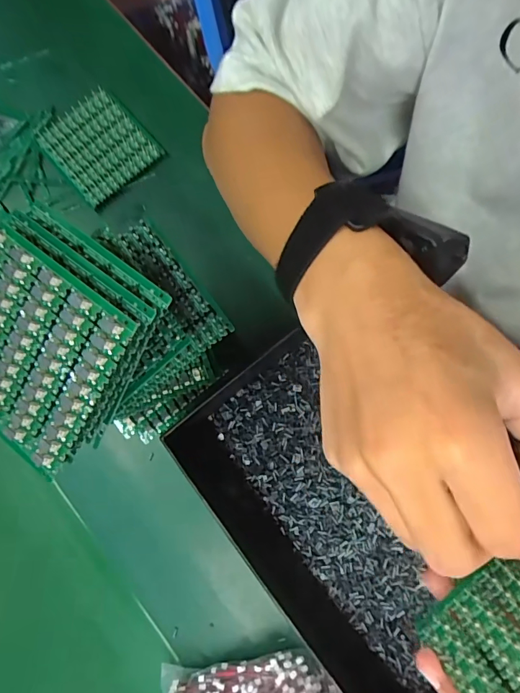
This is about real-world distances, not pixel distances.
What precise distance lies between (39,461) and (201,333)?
106 mm

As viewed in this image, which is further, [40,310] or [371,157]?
[371,157]

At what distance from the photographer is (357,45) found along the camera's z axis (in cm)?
23.6

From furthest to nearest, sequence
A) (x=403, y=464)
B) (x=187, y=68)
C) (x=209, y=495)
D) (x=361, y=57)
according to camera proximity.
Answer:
(x=187, y=68), (x=209, y=495), (x=361, y=57), (x=403, y=464)

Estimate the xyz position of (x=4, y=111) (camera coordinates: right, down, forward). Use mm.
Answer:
(-236, -217, 412)

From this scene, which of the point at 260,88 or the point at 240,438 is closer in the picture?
the point at 260,88

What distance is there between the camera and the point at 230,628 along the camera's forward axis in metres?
0.33

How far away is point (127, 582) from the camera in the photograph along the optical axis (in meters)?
0.35

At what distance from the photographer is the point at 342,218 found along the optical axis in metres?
0.21

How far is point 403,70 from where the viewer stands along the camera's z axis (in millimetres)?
245

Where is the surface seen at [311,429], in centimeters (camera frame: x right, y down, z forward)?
(3.5, 5.7, 30.3)

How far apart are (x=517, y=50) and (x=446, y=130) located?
0.204ft

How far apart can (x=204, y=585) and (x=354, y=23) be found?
0.38 meters

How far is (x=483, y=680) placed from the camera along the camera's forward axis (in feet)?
0.56

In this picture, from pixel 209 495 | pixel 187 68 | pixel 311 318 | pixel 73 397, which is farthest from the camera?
pixel 187 68

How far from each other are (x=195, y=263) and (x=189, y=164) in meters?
0.09

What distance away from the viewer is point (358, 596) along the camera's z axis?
0.936 feet

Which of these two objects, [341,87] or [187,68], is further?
[187,68]

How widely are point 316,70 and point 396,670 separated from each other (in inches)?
14.62

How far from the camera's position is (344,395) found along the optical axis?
0.564ft

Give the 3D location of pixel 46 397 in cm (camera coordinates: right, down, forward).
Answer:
(-9.2, 2.2, 19.2)

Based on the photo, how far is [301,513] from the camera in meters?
0.29

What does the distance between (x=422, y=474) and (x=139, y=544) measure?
284 millimetres
